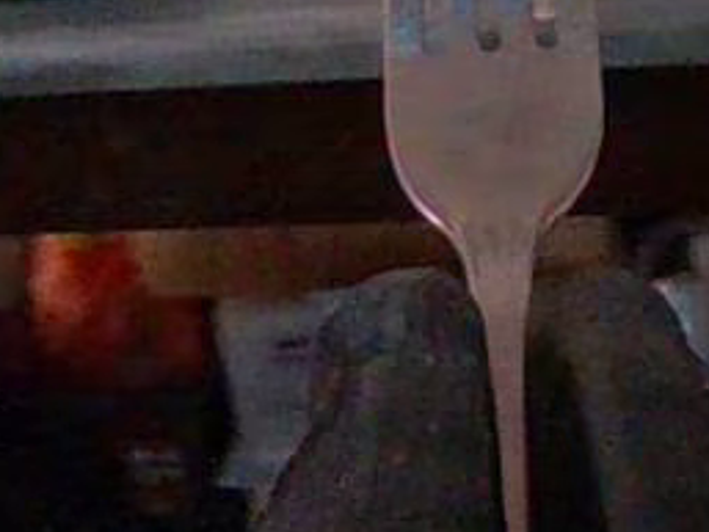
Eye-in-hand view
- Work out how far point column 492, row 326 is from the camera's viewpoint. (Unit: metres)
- 0.094 metres
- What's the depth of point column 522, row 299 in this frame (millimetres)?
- 98 millimetres
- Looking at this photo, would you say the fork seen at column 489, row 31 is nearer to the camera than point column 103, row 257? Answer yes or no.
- Yes
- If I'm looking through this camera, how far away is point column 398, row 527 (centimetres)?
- 6.4 centimetres
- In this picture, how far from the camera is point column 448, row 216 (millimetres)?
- 105 millimetres
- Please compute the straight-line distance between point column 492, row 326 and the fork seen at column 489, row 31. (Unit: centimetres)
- 3.8 centimetres
